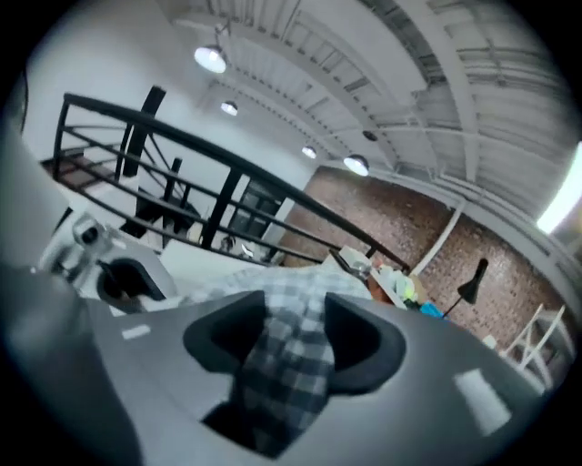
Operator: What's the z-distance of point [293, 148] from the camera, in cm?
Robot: 540.4 cm.
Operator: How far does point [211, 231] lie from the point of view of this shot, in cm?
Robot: 70.5 cm.
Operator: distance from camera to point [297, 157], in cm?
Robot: 562.9 cm.
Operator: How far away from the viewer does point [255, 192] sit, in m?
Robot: 6.214 m.
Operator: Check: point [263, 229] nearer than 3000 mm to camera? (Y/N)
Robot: N.
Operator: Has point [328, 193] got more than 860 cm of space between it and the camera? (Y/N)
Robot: N.
